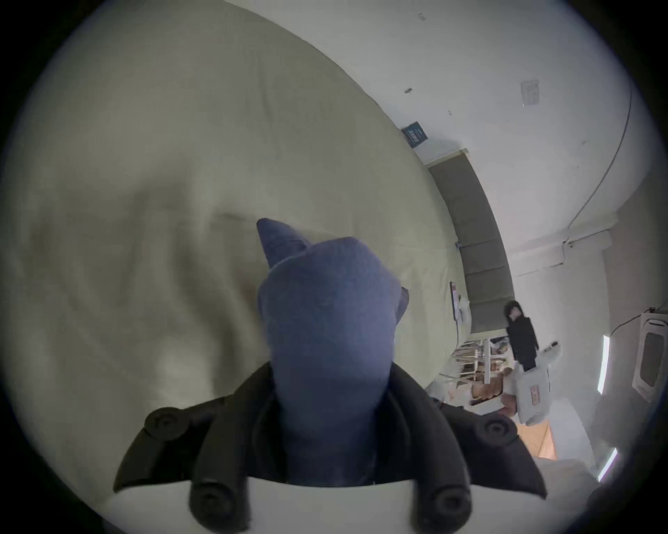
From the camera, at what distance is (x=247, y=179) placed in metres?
0.15

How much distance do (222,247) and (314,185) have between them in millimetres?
136

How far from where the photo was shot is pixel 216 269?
0.12m

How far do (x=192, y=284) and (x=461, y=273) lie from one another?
1095 millimetres

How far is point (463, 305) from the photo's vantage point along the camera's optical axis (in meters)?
0.82

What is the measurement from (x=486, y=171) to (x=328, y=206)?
1.83 meters

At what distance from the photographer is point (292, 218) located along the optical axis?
0.602 feet

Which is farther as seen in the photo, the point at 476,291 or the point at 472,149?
the point at 472,149

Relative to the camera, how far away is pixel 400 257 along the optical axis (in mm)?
362

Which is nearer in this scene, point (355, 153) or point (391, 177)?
point (355, 153)

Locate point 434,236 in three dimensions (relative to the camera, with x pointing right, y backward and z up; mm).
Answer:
(355, -644, 113)

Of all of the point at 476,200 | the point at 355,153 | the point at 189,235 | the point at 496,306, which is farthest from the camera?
the point at 476,200

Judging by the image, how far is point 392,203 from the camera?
1.296 ft

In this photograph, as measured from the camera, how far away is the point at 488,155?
1062mm

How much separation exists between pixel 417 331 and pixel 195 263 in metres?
0.40

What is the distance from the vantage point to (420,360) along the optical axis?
14.63 inches

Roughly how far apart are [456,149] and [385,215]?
1.27 meters

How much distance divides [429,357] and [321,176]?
0.45 metres

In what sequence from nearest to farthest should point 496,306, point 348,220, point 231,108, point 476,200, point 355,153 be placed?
1. point 231,108
2. point 348,220
3. point 355,153
4. point 496,306
5. point 476,200

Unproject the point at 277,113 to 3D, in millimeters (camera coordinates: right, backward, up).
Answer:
(-73, -197, 200)

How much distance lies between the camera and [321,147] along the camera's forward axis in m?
0.25

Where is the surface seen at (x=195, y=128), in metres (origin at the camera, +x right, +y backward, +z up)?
(-0.123, -0.117, 0.123)

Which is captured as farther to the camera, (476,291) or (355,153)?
(476,291)
